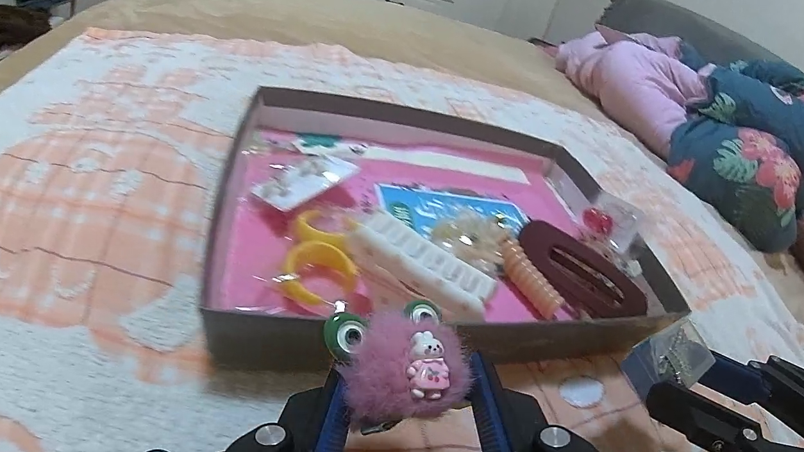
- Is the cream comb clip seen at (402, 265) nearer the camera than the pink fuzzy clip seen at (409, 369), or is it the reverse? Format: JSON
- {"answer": "pink fuzzy clip"}
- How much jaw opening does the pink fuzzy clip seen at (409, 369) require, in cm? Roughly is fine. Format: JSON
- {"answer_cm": 3}
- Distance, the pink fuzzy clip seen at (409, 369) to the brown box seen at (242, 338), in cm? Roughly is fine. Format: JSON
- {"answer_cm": 8}
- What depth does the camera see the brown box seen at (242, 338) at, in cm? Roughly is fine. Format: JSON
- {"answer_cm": 14}
